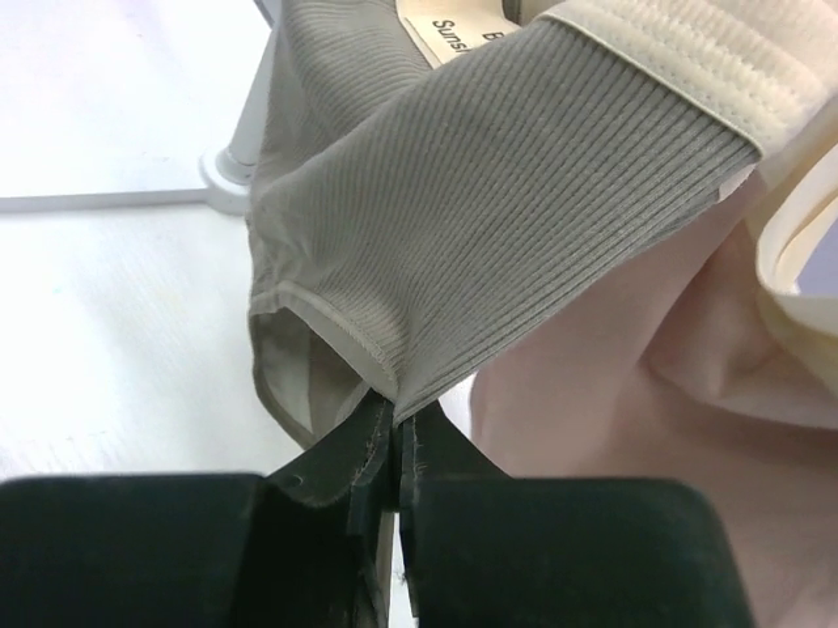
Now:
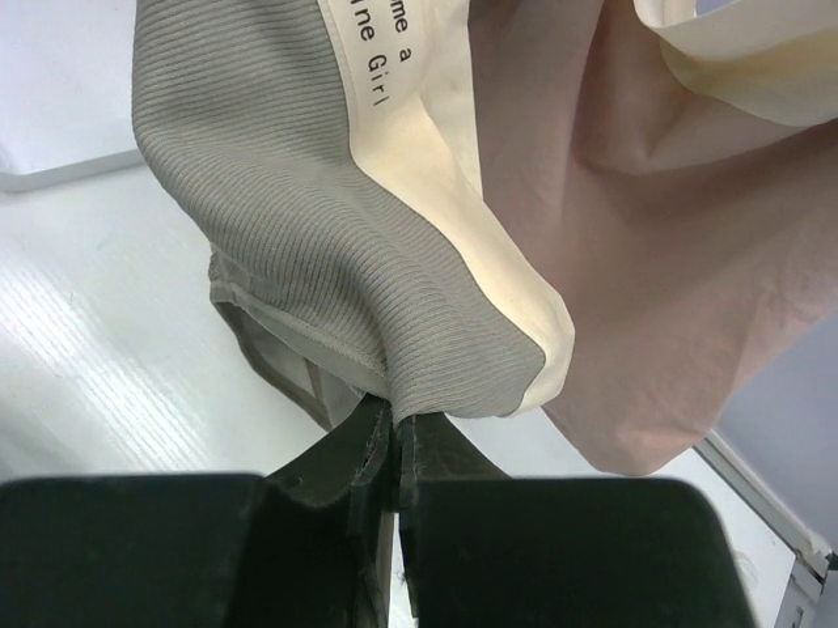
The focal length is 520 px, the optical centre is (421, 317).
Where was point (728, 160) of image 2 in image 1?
[758, 419]
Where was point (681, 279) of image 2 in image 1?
hidden
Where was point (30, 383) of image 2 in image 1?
out of view
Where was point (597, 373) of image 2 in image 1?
hidden
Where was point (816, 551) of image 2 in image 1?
out of view
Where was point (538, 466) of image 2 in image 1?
hidden
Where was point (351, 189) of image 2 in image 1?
hidden
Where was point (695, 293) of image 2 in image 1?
hidden
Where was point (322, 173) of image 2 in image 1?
hidden
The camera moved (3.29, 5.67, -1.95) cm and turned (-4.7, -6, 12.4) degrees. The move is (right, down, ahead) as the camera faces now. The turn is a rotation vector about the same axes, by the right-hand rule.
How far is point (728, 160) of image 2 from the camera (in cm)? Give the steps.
In image 1: (758, 419)
Lens distortion: small
Corrected for the turn = (758, 419) rotated by (4.7, 6, -12.4) degrees = (849, 296)
Shift in y = 296 - 160 = 136 px
Pixels from centre = 296 - 317 = -21 px
Depth = (focal length * move down - pixels from centre * move ahead) / shift = (520 * 5.67 - (-21) * (-1.95)) / 136 = (2948.4 - 40.95) / 136 = 2907.45 / 136 = 21.4 cm
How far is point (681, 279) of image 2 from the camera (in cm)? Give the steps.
In image 1: hidden, so can't triangulate
Depth by eye ~ 23.2 cm
